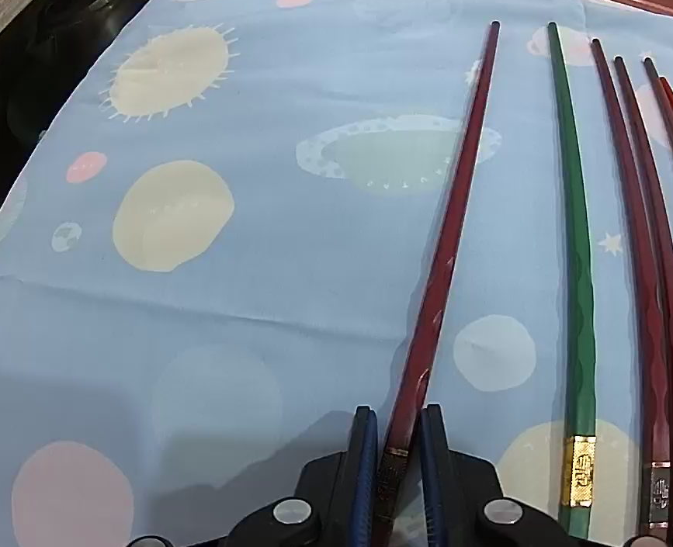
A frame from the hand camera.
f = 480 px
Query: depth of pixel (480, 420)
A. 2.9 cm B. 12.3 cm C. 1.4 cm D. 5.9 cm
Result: B.
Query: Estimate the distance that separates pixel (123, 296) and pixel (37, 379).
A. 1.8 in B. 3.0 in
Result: A.
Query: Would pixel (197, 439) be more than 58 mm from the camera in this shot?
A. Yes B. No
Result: A.
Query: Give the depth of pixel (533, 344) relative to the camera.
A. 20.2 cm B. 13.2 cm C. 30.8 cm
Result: B.
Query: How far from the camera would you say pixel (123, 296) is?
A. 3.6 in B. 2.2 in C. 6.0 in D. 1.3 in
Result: C.
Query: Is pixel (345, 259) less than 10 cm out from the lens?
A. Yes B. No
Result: B.
